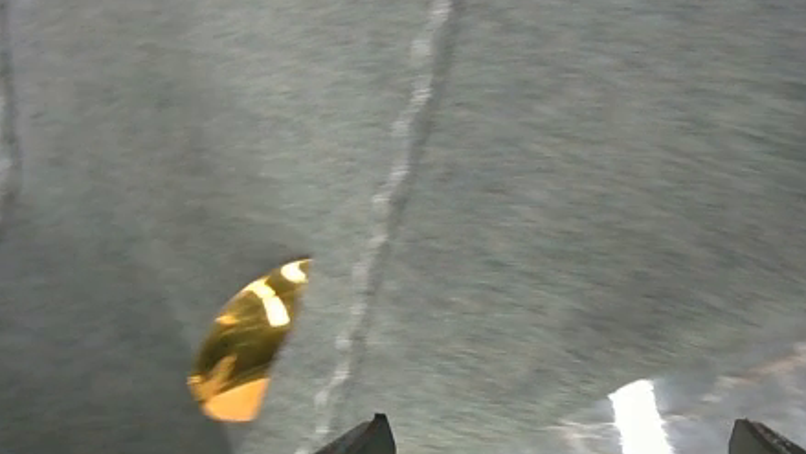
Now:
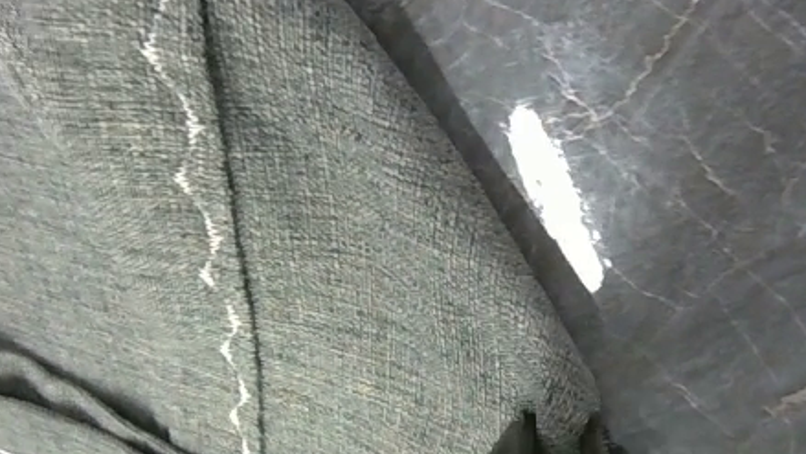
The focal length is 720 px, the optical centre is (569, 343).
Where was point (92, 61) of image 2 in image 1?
out of view
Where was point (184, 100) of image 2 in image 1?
out of view
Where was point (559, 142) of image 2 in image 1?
out of view
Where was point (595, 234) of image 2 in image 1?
out of view
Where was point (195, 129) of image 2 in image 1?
out of view
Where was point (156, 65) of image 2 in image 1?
out of view
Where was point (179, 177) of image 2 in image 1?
out of view
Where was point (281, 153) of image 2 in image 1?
out of view
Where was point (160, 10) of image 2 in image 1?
out of view
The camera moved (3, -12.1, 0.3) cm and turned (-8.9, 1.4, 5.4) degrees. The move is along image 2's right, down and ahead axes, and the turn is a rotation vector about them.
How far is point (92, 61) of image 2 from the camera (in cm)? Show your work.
Same point in image 1: out of view, so can't triangulate
Depth by eye ≈ 12.2 cm
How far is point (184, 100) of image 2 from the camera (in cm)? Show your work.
Same point in image 1: out of view, so can't triangulate
Depth by eye ≈ 12.3 cm
